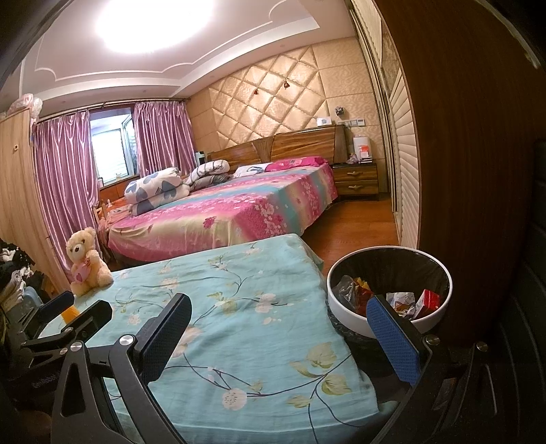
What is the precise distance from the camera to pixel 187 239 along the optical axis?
94.7 centimetres

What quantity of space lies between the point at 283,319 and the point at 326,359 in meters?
0.091

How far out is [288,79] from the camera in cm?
215.0

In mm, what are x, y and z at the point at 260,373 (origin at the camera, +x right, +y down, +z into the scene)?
(-19, 155, 202)

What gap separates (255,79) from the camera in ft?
7.564

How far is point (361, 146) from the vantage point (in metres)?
2.057

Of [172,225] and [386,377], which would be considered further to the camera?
[172,225]

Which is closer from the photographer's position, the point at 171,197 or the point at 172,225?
the point at 172,225

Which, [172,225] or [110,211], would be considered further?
[110,211]

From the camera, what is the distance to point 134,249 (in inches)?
49.56

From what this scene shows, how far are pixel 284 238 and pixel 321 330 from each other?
301 millimetres

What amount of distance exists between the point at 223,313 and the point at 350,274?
8.62 inches

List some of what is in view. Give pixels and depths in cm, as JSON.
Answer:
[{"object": "white-rimmed bin", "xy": [343, 311], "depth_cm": 24.2}]

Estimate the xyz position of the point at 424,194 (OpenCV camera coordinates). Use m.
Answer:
(0.312, -0.088, 0.363)

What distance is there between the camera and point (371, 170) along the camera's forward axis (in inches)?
78.38

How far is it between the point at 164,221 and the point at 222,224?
0.482 m

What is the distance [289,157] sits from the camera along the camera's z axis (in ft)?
8.057

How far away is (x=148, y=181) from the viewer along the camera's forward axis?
1.614 meters
